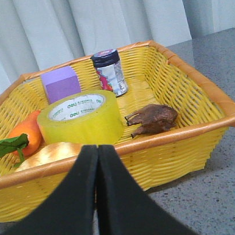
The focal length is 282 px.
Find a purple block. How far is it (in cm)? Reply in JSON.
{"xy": [61, 84], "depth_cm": 48.2}
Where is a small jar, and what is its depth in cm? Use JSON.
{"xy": [109, 70], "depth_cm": 47.7}
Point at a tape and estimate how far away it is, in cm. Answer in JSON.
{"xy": [82, 116], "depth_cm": 34.4}
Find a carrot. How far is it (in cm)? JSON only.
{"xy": [28, 132], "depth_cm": 37.9}
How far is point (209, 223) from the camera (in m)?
0.225
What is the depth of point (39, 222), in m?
0.061
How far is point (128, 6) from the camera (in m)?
0.719
